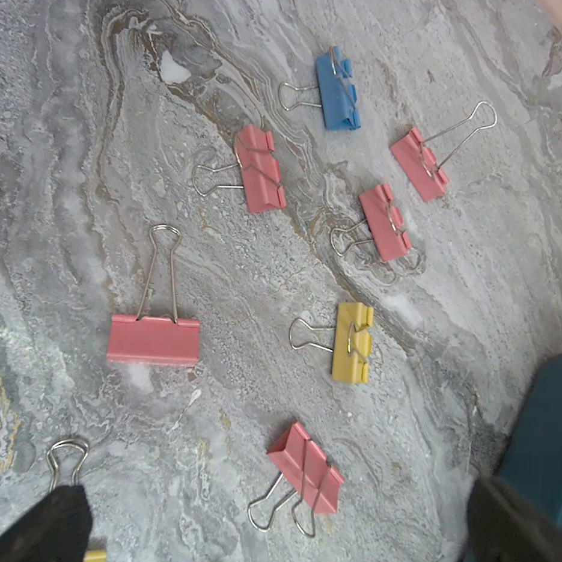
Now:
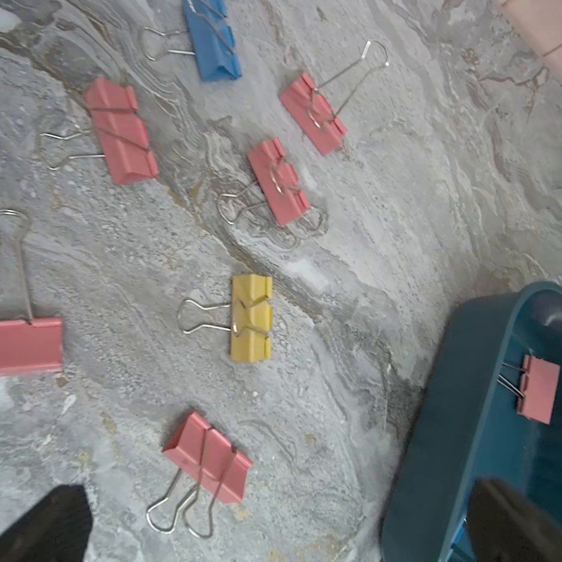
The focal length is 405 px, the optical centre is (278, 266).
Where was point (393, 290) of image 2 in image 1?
[483, 334]
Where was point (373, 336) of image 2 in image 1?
[461, 376]
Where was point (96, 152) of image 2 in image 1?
[236, 184]
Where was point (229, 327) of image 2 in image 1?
[332, 349]
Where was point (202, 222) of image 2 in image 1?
[316, 252]
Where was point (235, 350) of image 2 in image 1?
[336, 370]
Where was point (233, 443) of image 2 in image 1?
[327, 457]
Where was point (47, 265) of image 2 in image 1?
[190, 275]
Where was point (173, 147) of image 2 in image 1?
[297, 184]
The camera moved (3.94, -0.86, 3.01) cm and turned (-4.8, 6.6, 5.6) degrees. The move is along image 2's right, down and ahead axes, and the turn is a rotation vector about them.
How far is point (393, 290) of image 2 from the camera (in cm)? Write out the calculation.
Match in image 1: (483, 334)
Lens distortion: small
With the camera's turn undone = (483, 334) rotated by (4.8, -6.6, -5.6) degrees = (430, 280)
Disparity in x = 430 - 393 = 37 px
Pixels from centre = 430 - 278 = 152 px
Depth = (focal length * move right - pixels from centre * move ahead) / disparity = (405 * 3.94 - 152 * 3.01) / 37 = (1595.7 - 457.52) / 37 = 1138.18 / 37 = 30.8 cm
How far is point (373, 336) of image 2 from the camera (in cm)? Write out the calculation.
Match in image 1: (461, 376)
Lens distortion: small, but non-square pixels can throw off triangulation
Depth by eye ~ 30.5 cm
